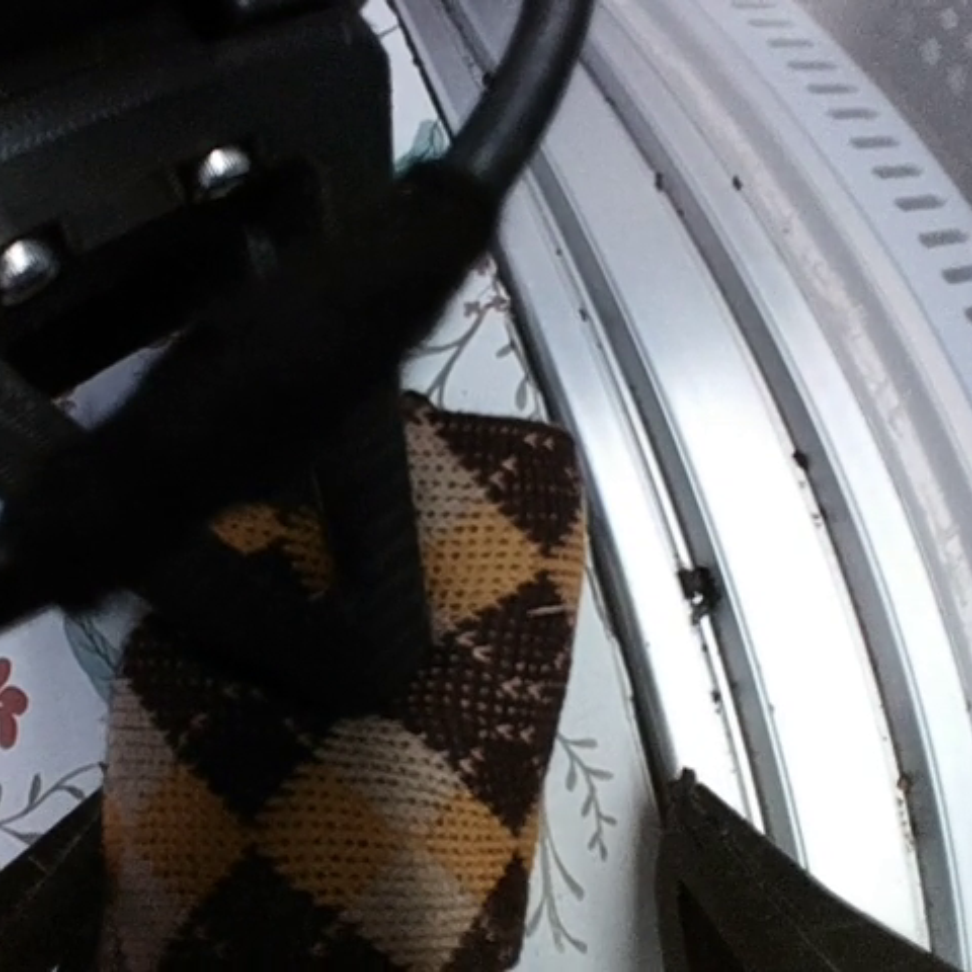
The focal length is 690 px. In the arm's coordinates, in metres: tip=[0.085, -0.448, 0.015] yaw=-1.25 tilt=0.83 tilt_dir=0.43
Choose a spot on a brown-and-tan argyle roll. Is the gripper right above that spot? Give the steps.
Brown-and-tan argyle roll: pixel (280, 839)
Going straight down, the gripper lands at: (405, 825)
Gap right in the image ≈ -0.009 m
Gap up in the image ≈ 0.003 m
Image right, in the arm's axes = (cos(yaw), sin(yaw)) = (cos(-1.25), sin(-1.25)) = (0.315, -0.949)
Image up, in the arm's axes = (-sin(yaw), cos(yaw)) = (0.949, 0.315)
Move = gap right × image right + gap up × image up = -0.009 × (0.315, -0.949) + 0.003 × (0.949, 0.315) = (0.000, 0.009) m
Target = tip + move = (0.085, -0.448) + (0.000, 0.009) = (0.085, -0.439) m
Distance to move = √(0.000² + 0.009²) = 0.009 m
Lined up (within 0.02 m)? 0.009 < 0.02, so yes
